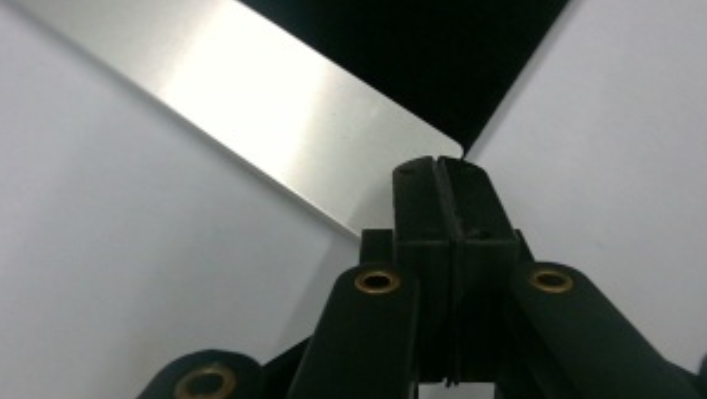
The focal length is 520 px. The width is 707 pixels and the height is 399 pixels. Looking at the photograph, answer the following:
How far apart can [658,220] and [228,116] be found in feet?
0.33

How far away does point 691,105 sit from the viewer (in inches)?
4.55

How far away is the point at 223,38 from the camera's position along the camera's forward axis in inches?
4.83

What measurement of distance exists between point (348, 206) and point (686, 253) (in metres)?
0.08

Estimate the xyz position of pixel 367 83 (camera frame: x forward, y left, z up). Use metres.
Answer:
(0.119, -0.004, 0.026)

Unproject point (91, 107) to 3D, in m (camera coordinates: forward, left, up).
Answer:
(0.120, 0.058, 0.020)

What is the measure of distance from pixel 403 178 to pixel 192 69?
2.22 inches

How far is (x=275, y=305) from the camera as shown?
10.7 cm

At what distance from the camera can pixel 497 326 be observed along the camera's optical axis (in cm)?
7.9

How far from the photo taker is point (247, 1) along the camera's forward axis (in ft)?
0.41

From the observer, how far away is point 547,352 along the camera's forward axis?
0.06 metres

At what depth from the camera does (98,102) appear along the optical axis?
0.396ft

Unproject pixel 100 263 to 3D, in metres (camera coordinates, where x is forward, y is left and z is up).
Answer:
(0.111, 0.052, -0.013)

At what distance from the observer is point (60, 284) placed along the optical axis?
0.11 metres

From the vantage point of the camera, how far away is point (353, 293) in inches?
2.90

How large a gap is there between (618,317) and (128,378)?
0.09 m

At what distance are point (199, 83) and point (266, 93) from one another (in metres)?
0.01
